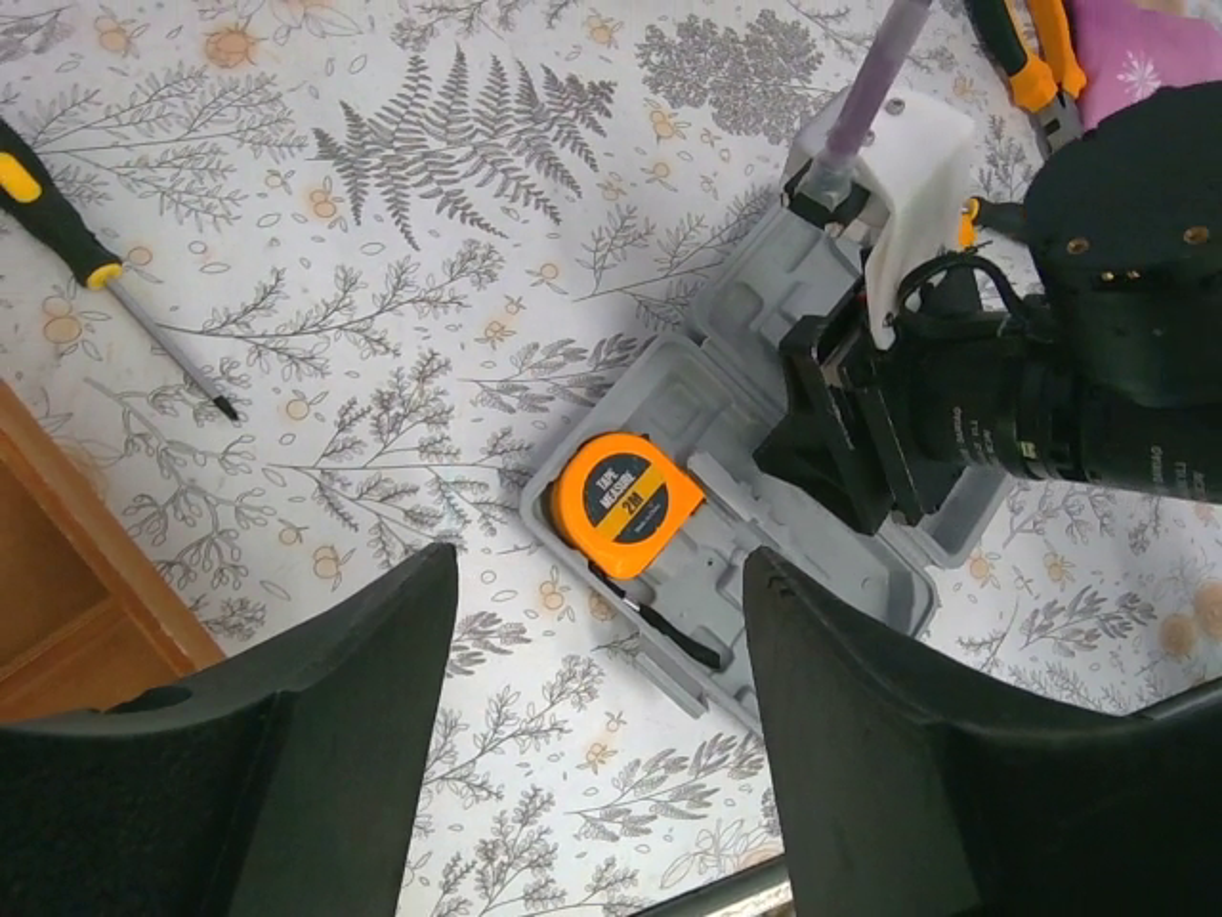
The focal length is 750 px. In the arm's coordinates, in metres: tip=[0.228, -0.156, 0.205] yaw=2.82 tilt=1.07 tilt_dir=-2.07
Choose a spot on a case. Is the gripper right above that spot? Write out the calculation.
Case: pixel (701, 392)
Where the gripper would land: (466, 578)
Offset right in the picture ≈ 0.108 m
Offset up in the picture ≈ 0.091 m
Picture right, in the arm's axes = (cos(yaw), sin(yaw)) = (cos(2.82), sin(2.82)) = (-0.949, 0.316)
Picture up, in the arm's axes = (-sin(yaw), cos(yaw)) = (-0.316, -0.949)
Move = offset right × picture right + offset up × picture up = 0.108 × (-0.949, 0.316) + 0.091 × (-0.316, -0.949) = (-0.131, -0.052) m
Goal = tip + move = (0.228, -0.156) + (-0.131, -0.052) = (0.097, -0.208) m
Distance to move = √((-0.131)² + (-0.052)²) = 0.141 m
Lined up (within 0.02 m)? 0.141 ≥ 0.02, so no
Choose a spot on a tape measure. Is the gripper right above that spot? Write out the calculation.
Tape measure: pixel (621, 497)
Where the gripper would land: (466, 578)
Offset right in the picture ≈ 0.063 m
Offset up in the picture ≈ 0.036 m
Picture right, in the arm's axes = (cos(yaw), sin(yaw)) = (cos(2.82), sin(2.82)) = (-0.949, 0.316)
Picture up, in the arm's axes = (-sin(yaw), cos(yaw)) = (-0.316, -0.949)
Move = offset right × picture right + offset up × picture up = 0.063 × (-0.949, 0.316) + 0.036 × (-0.316, -0.949) = (-0.071, -0.014) m
Goal = tip + move = (0.228, -0.156) + (-0.071, -0.014) = (0.157, -0.170) m
Distance to move = √((-0.071)² + (-0.014)²) = 0.072 m
Lined up (within 0.02 m)? 0.072 ≥ 0.02, so no
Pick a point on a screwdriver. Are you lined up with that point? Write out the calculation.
Screwdriver: pixel (31, 195)
Where the gripper would land: (466, 578)
Offset right in the picture ≈ -0.173 m
Offset up in the picture ≈ 0.142 m
Picture right, in the arm's axes = (cos(yaw), sin(yaw)) = (cos(2.82), sin(2.82)) = (-0.949, 0.316)
Picture up, in the arm's axes = (-sin(yaw), cos(yaw)) = (-0.316, -0.949)
Move = offset right × picture right + offset up × picture up = -0.173 × (-0.949, 0.316) + 0.142 × (-0.316, -0.949) = (0.119, -0.189) m
Goal = tip + move = (0.228, -0.156) + (0.119, -0.189) = (0.347, -0.345) m
Distance to move = √(0.119² + (-0.189)²) = 0.223 m
Lined up (within 0.02 m)? 0.223 ≥ 0.02, so no
